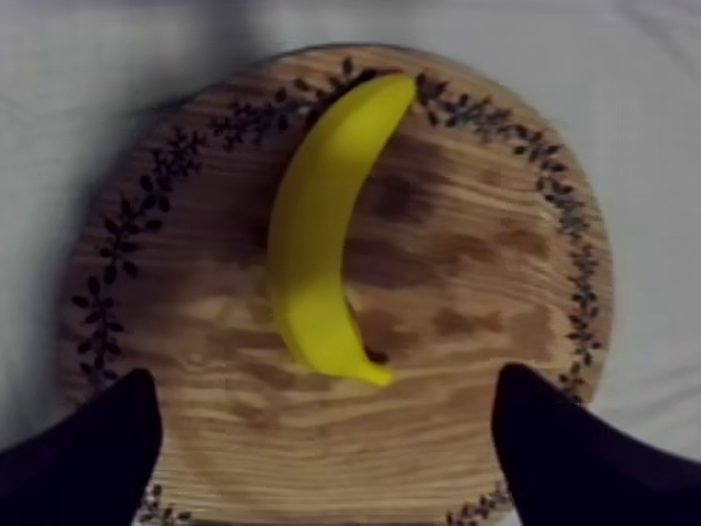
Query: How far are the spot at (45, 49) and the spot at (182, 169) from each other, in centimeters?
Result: 8.6 cm
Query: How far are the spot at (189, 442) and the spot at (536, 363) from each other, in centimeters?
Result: 19.7 cm
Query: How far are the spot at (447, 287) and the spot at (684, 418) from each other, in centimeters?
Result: 26.6 cm
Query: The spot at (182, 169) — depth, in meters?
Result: 0.223 m
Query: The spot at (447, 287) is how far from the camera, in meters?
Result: 0.277 m
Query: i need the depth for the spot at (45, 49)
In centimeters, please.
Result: 19.9 cm
